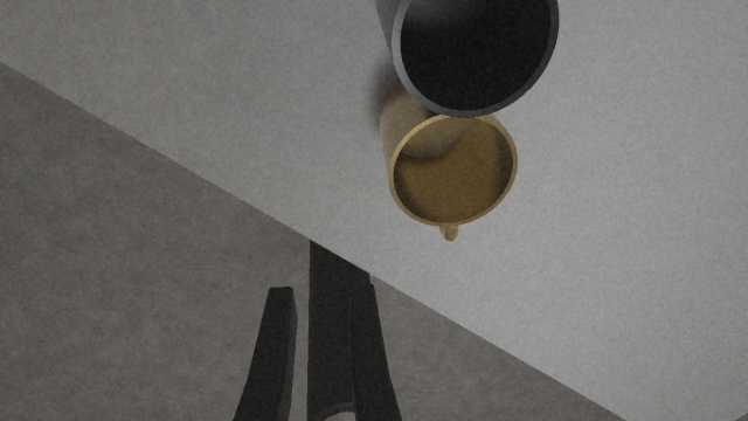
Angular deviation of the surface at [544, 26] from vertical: 0 degrees
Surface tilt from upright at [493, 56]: 1 degree
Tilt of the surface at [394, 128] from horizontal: 89 degrees
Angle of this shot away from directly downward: 34 degrees
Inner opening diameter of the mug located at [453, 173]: 7.4 cm
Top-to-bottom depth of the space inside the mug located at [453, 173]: 8.5 cm
